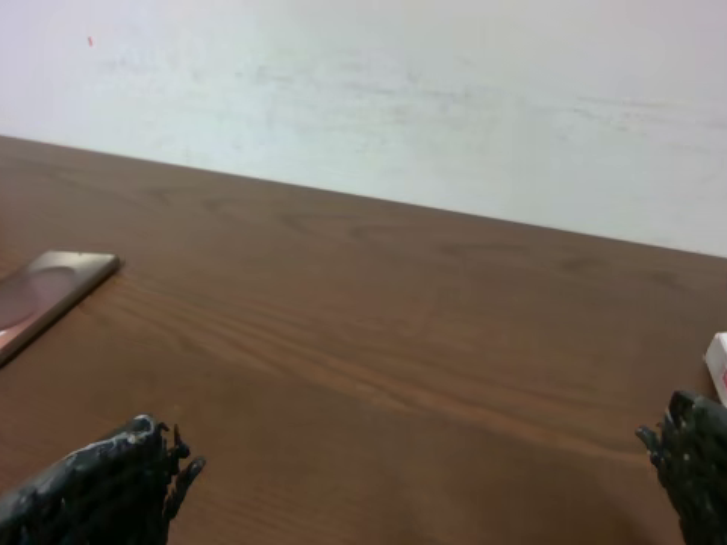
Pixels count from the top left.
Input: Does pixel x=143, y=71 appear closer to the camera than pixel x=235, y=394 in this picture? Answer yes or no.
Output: No.
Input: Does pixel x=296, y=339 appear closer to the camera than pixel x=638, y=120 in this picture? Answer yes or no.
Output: Yes.
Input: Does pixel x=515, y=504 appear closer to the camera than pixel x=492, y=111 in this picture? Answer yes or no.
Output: Yes.
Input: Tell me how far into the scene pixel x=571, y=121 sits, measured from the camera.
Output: 50.8 centimeters.
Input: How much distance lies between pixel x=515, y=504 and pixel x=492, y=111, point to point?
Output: 40.7 centimeters.
